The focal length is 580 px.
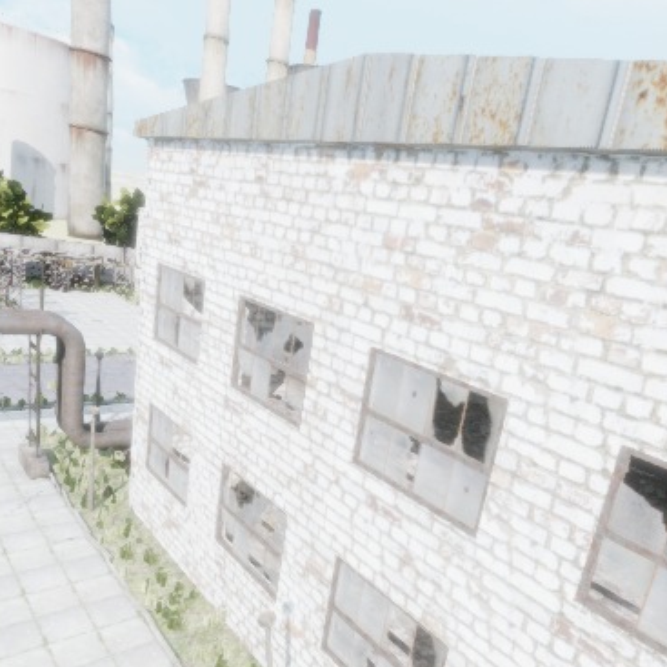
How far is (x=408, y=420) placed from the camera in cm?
1650

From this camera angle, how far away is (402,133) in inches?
348

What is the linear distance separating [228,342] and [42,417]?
15497mm

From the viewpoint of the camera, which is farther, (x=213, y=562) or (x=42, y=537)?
(x=42, y=537)

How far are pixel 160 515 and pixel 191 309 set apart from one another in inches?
244

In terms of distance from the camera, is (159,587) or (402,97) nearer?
(402,97)

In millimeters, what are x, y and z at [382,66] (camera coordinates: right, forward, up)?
(786, 9199, 3916)

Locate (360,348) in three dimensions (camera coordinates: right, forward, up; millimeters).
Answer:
(499, 9966, -285)

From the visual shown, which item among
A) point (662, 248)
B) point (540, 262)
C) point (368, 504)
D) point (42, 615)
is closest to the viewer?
point (662, 248)

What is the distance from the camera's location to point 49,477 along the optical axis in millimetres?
20078

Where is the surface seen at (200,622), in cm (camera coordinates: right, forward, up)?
(-320, 1376, -705)

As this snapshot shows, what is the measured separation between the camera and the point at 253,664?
12.2 m

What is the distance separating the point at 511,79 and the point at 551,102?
2.34 feet

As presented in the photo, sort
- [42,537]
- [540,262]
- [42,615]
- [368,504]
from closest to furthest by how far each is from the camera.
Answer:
[540,262] < [368,504] < [42,615] < [42,537]

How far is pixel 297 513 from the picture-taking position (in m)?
11.4

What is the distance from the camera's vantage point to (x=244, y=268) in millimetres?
13033

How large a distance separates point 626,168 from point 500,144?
5.27 ft

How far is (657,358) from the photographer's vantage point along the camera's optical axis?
19.8 feet

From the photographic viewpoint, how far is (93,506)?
60.1 ft

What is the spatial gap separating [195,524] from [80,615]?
3223 mm

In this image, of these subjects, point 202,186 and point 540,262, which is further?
point 202,186

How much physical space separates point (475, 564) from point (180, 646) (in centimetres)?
839

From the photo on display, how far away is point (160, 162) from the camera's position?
16.4m
